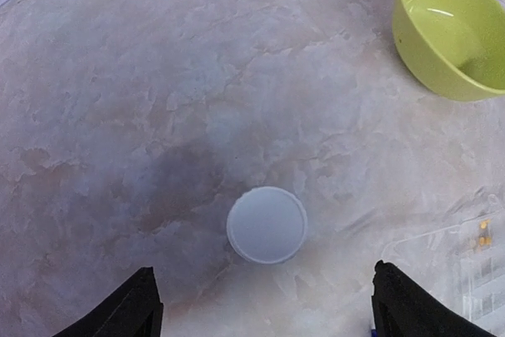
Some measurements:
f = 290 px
Q1. Looking at the photo, should the gripper move up or down to decrease its distance from the lime-green bowl @ 458,41?
A1. Up.

Q2. The small white round cup @ 267,220: which way does the lime-green bowl @ 458,41 have to move to get there, right or left?
A2. Left.

Q3. With the camera as the reference point, is the lime-green bowl @ 458,41 farther or closer than the small white round cup @ 267,220?
A3. Farther.

Q4. The direction from the lime-green bowl @ 458,41 to the small white round cup @ 267,220 in the image: down or up?
A4. Down.

